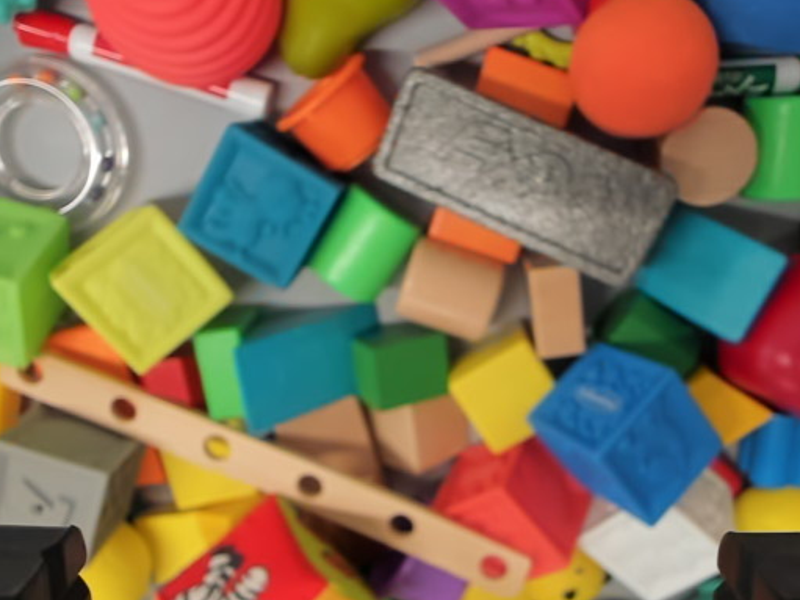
Q: Work out how far the long wooden strip @ (262, 466) is from the camera's viewpoint.
(1) 0.811 meters (2) 0.401 meters (3) 3.309 meters (4) 1.638 meters
A: 2
Q: What's nearer the camera in this picture, the orange ball @ (642, 61) or the red block @ (528, 498)?
(1) the red block (2) the orange ball
A: 2
Q: What's the minimum gripper opening that fits around the grey eraser @ (544, 176)?
(1) 0.050 meters (2) 0.032 meters
A: 1
Q: How far would I have to move to get from the grey eraser @ (544, 176) to the red block @ (528, 498) in a straight line?
(1) 0.256 meters (2) 0.156 meters
A: 2
Q: Estimate the distance from the camera to the yellow-green block @ (140, 285).
(1) 0.362 meters (2) 0.172 meters
A: 1
